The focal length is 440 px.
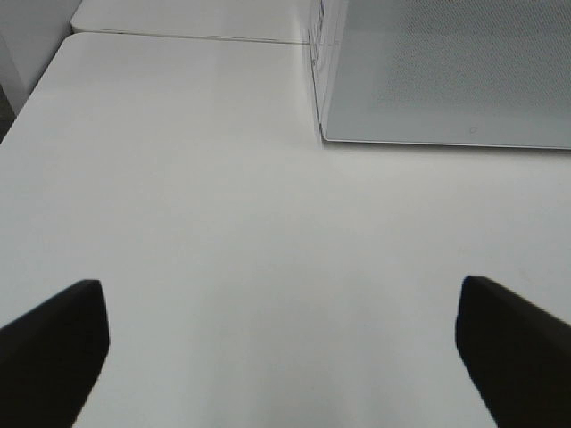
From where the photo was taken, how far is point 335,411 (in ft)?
1.073

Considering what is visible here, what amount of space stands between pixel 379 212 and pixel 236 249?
156 mm

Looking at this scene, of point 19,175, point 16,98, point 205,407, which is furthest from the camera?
point 16,98

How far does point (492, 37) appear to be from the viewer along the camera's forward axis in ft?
1.388

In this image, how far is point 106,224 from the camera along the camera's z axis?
0.430 meters

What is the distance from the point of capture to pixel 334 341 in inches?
14.35

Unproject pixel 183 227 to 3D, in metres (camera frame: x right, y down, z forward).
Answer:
(-0.099, 0.032, 0.433)

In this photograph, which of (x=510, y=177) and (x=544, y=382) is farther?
(x=510, y=177)

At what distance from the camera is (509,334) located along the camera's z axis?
98mm

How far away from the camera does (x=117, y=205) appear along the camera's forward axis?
0.447 meters

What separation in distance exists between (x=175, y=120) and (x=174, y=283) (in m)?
0.230

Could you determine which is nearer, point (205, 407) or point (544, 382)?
point (544, 382)

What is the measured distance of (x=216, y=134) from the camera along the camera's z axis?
0.532m

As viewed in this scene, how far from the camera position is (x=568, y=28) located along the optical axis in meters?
0.418

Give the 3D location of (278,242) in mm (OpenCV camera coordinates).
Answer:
(-5, 46, 430)

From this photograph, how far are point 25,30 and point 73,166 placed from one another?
0.703 ft

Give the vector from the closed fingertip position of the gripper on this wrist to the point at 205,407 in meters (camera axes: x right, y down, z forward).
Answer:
(-0.057, 0.123, 0.201)

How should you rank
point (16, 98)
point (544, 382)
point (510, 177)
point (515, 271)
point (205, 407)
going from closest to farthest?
point (544, 382)
point (205, 407)
point (515, 271)
point (510, 177)
point (16, 98)

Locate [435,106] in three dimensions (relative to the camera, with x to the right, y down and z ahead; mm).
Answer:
(166, -96, 482)

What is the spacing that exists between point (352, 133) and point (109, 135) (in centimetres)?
28.3

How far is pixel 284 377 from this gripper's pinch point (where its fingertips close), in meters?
0.246

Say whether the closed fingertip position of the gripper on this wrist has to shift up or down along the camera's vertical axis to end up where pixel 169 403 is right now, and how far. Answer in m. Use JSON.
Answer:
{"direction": "down", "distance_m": 0.120}

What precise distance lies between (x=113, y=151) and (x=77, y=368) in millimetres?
430

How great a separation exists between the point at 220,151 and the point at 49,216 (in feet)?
0.618

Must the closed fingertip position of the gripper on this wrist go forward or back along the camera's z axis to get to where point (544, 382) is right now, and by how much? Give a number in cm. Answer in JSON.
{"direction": "back", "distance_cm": 3.4}

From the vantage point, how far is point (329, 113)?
1.607 ft

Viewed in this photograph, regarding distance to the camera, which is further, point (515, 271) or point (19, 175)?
point (19, 175)
